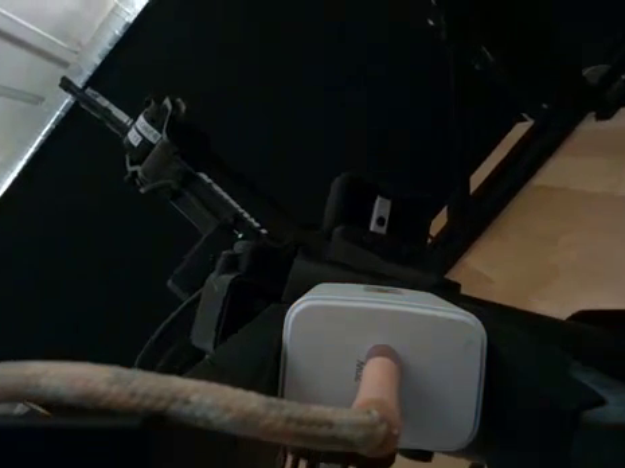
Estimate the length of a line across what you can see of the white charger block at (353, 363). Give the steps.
Actual size ≈ 3.8 cm
Edges: (282, 356), (483, 376)
Size in the image = √((483 − 282)² + (376 − 356)²) = 202 px
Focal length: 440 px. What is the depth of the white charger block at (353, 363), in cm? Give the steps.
Depth = focal length × actual size / size in the image = 440 × 3.8 / 202 = 8.3 cm
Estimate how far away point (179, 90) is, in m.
1.04
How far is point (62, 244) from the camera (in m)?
1.15
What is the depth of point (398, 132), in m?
1.00
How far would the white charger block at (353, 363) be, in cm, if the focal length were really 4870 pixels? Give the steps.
Depth = focal length × actual size / size in the image = 4870 × 3.8 / 202 = 91.6 cm
